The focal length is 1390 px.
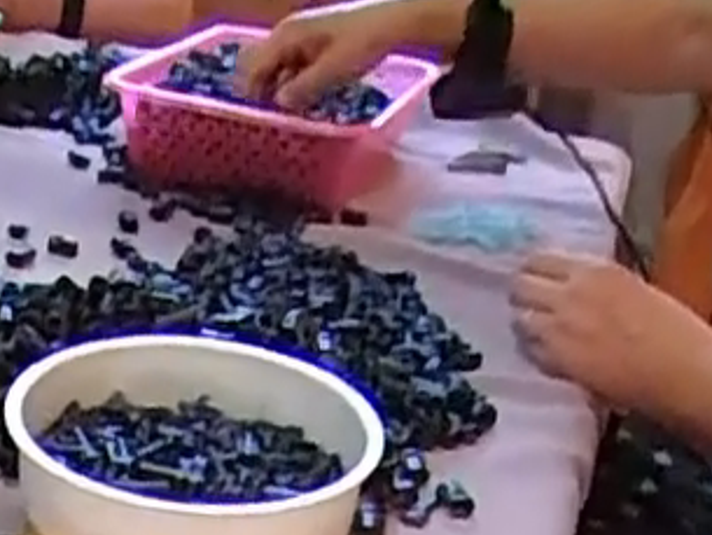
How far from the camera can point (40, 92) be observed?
1228 millimetres

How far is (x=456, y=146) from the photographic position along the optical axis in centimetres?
130.5

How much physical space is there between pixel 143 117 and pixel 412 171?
0.960 ft

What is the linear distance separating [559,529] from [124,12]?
1135 millimetres

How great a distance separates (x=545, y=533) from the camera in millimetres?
668

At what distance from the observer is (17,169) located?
3.405 ft

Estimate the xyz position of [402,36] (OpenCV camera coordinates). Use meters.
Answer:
(0.038, -0.193, 1.178)

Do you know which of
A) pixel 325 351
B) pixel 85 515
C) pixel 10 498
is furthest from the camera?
pixel 325 351

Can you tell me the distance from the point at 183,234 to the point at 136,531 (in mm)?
434

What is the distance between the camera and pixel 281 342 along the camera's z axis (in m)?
0.737

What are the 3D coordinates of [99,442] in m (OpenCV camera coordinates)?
(-0.115, 0.079, 0.616)

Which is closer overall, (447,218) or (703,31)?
(447,218)

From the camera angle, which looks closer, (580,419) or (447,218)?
(580,419)

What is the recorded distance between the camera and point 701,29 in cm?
136.7

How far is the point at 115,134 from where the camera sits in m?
1.124

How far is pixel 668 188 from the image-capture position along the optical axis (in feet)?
9.568

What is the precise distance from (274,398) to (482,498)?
11.2cm

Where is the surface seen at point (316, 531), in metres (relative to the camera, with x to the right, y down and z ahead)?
(-0.016, 0.109, 0.570)

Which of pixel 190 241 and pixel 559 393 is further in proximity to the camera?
pixel 190 241

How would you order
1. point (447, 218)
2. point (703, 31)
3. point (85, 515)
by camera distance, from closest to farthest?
point (85, 515), point (447, 218), point (703, 31)

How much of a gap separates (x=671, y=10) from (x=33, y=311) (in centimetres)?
76.0

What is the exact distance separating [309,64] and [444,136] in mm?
188

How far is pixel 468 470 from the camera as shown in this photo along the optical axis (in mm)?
702
